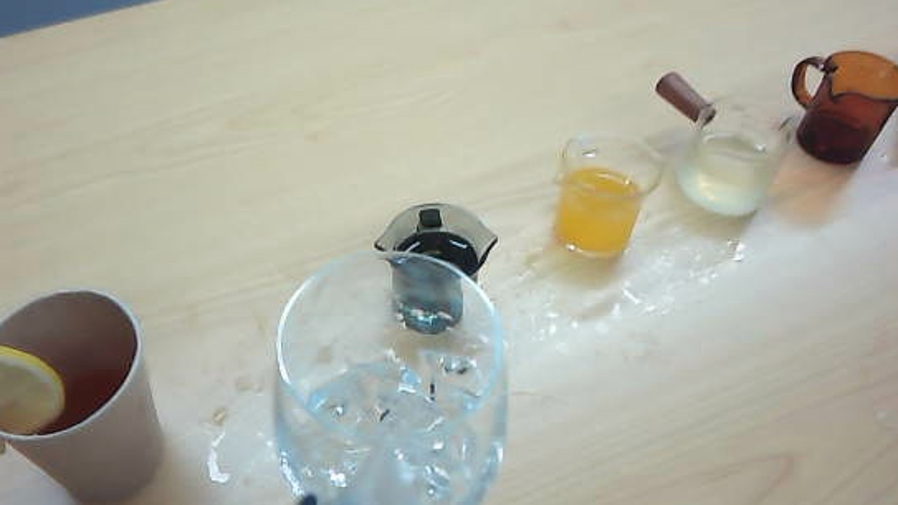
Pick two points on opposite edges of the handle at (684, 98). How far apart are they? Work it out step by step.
Real span ≈ 3.8 cm
Edges: (662, 78), (700, 113)
Apparent span = √((700 − 662)² + (113 − 78)²) = 52 px
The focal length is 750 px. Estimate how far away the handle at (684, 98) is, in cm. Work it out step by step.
Distance = focal length × real span ÷ apparent span = 750 × 3.8 ÷ 52 = 54.8 cm
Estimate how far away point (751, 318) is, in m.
0.46
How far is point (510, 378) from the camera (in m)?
0.43
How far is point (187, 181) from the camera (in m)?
0.54
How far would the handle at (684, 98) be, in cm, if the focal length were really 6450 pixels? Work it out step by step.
Distance = focal length × real span ÷ apparent span = 6450 × 3.8 ÷ 52 = 471.3 cm
